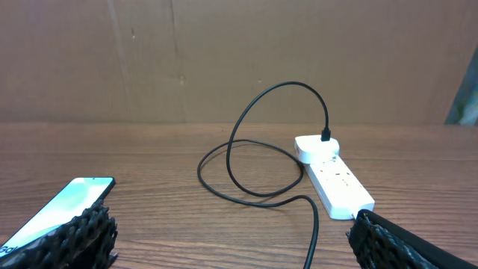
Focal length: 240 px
To line up with the white adapter block @ (346,198), the gripper must shift right.
The white adapter block @ (346,198) lies ahead of the gripper tips, along the gripper axis, by 0.192 meters.
The left-right offset of the phone @ (87,190) with respect to the end effector is 0.242 meters to the left.
